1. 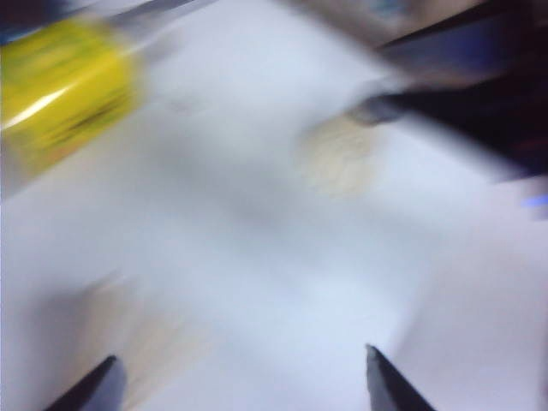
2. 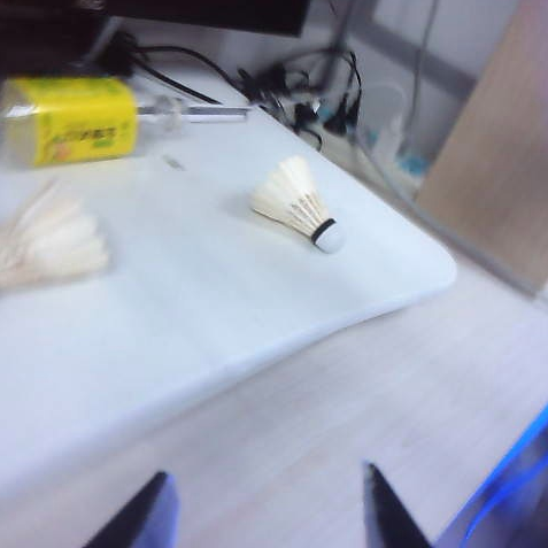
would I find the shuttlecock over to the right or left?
left
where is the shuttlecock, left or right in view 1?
left
